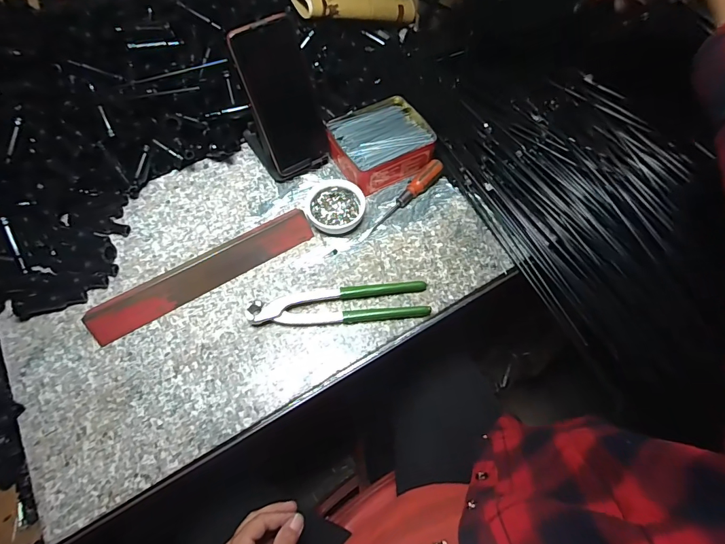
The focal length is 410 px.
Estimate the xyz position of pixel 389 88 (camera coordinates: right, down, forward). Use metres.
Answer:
(0.041, -0.275, 0.609)

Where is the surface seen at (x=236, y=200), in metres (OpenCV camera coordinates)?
(-0.165, -0.093, 0.533)

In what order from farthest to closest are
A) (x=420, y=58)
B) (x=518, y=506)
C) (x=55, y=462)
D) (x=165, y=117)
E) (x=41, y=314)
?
(x=420, y=58) > (x=165, y=117) > (x=41, y=314) > (x=55, y=462) > (x=518, y=506)

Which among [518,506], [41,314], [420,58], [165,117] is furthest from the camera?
[420,58]

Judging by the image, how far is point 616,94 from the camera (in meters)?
0.500

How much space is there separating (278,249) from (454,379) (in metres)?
0.304

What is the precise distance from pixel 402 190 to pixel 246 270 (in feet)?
0.745

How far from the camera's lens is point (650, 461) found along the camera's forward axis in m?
0.253

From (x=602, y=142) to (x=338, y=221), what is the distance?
1.095ft

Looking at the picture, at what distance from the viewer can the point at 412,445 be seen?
23.53 inches

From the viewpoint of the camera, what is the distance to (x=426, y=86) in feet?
1.909

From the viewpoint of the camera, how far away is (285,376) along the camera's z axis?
1.405ft

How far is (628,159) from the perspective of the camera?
47.4 cm

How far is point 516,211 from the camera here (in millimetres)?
525

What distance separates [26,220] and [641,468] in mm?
638

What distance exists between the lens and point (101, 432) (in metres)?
0.397

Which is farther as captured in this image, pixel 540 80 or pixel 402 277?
pixel 540 80

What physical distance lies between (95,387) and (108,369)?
0.021 metres

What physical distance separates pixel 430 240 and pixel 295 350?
0.700 feet

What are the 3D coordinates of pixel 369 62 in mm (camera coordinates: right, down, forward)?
(12, -341, 659)

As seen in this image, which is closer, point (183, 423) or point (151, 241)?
point (183, 423)

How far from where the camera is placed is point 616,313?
17.84 inches

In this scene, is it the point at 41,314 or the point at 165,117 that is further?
the point at 165,117
